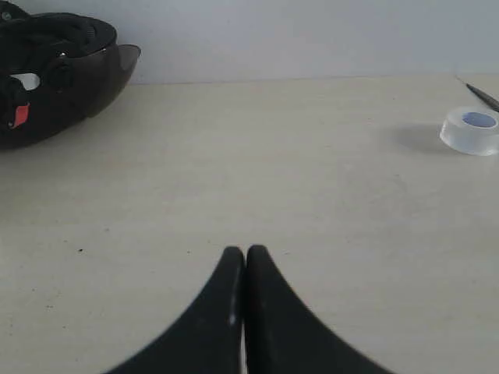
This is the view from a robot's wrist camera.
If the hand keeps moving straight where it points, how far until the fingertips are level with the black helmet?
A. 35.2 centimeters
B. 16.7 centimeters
A.
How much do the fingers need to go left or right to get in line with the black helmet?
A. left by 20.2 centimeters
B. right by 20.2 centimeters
A.
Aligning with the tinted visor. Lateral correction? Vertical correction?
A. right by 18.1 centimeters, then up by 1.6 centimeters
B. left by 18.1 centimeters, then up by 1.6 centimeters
B.
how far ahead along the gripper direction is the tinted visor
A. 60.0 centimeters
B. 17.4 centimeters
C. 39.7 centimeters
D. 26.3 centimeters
C.
